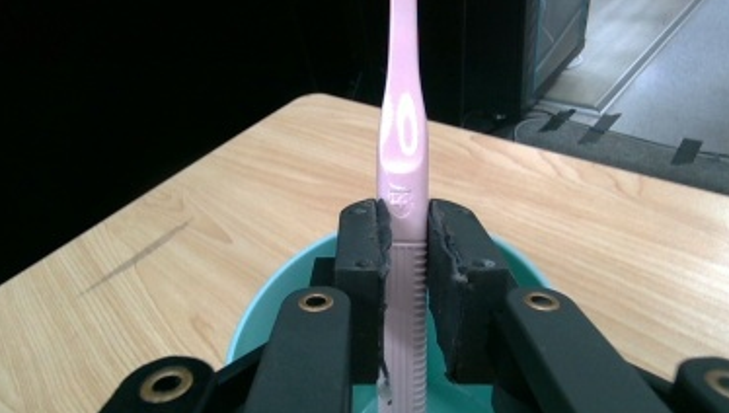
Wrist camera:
foreground pick, the spot at [379, 36] vs the toothbrush @ [404, 127]:
The toothbrush @ [404, 127]
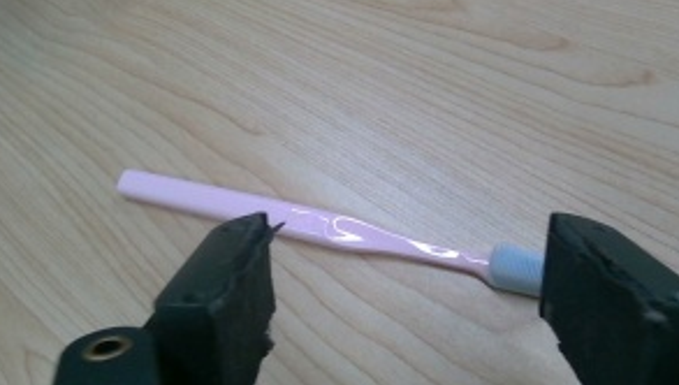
foreground pick, the spot at [142, 70] vs the toothbrush @ [318, 226]:
The toothbrush @ [318, 226]
